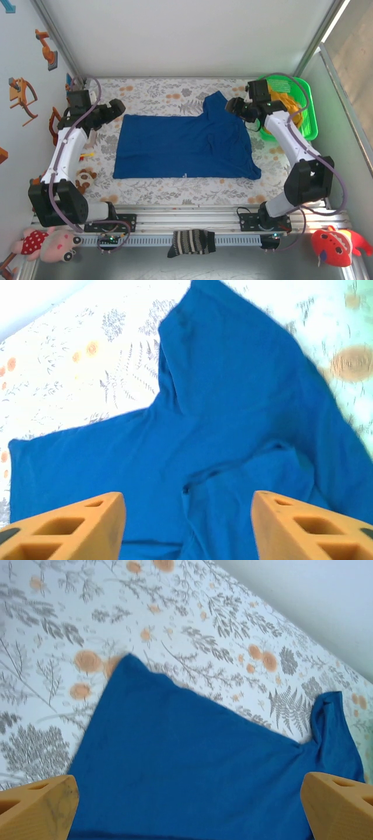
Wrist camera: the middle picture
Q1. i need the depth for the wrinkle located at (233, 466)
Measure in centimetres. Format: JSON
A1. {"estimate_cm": 27.0}

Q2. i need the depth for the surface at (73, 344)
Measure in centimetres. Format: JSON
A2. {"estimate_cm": 43.2}

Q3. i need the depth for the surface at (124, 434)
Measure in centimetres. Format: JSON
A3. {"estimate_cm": 35.0}

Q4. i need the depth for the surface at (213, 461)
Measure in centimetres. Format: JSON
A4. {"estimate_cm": 28.2}

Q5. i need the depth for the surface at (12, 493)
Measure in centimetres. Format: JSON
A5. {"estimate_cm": 47.5}

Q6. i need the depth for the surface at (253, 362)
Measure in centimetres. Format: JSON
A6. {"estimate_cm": 26.5}

